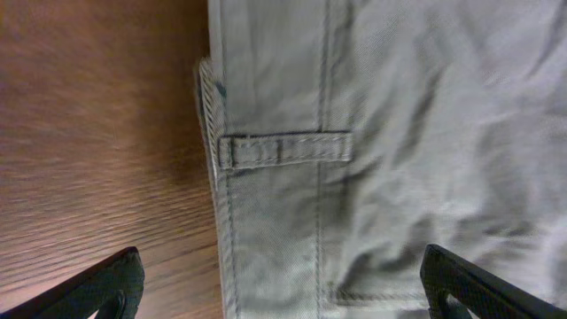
Prompt: How much do I need to move up or down, in my own frame, to center the gripper on the cloth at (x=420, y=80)? [cm]
Response: up by 5.1

Prompt: The cloth sits on which side of the fingers, left or right?
Response: right

